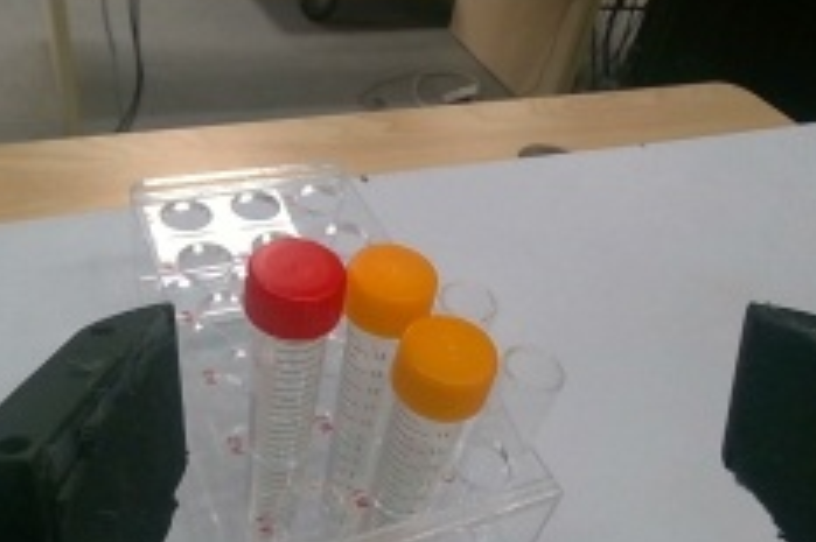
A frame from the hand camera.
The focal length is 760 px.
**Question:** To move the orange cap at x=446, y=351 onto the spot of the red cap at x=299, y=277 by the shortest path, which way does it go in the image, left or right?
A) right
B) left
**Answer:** B)

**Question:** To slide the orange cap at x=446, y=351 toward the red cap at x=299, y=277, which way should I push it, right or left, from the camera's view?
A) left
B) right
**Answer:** A)

